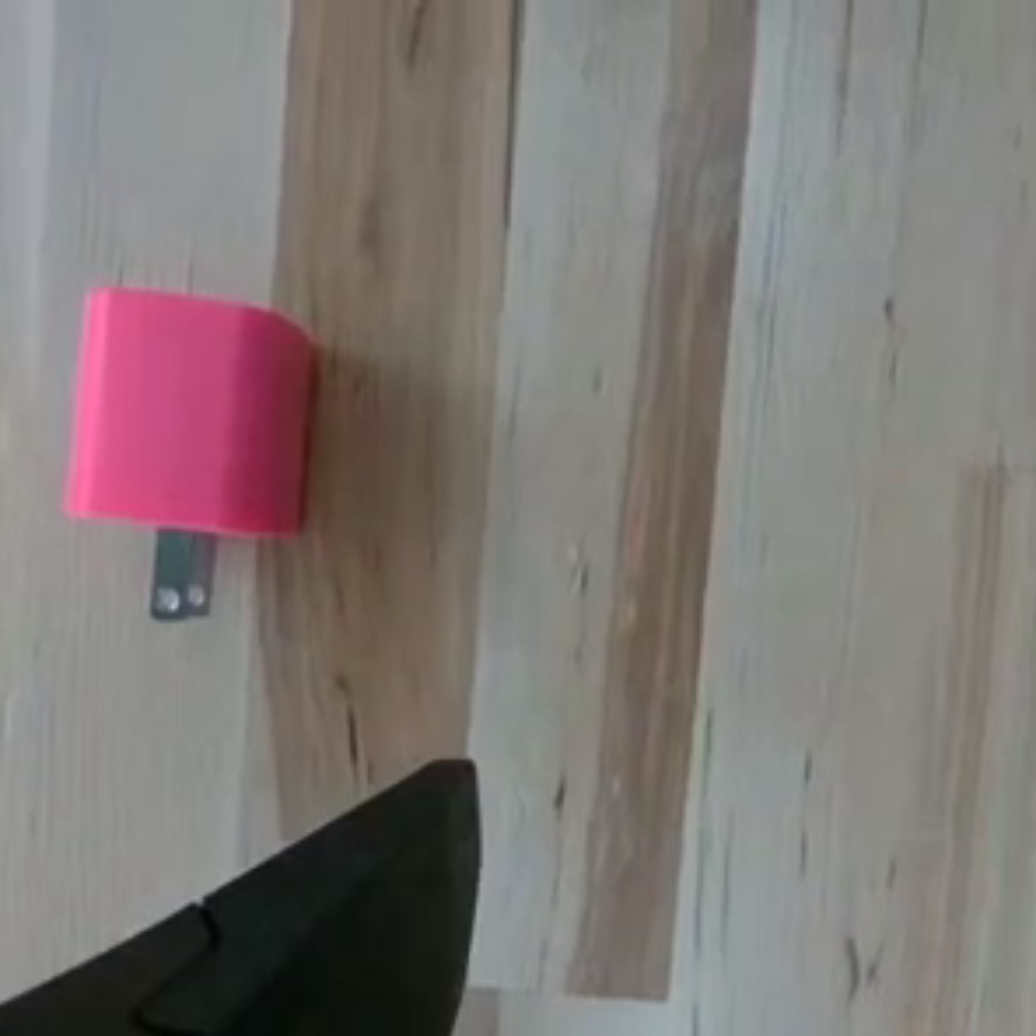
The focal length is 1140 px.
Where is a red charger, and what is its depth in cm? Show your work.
Location: (194, 386)
Edges: (173, 619), (204, 298)
Span in the image = √((204 - 173)² + (619 - 298)²) = 322 px
Real span ≈ 5.6 cm
Depth = focal length × real span / span in the image = 1140 × 5.6 / 322 = 19.8 cm
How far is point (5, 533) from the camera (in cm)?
21.9
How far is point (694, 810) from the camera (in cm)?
22.7
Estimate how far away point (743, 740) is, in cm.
22.6
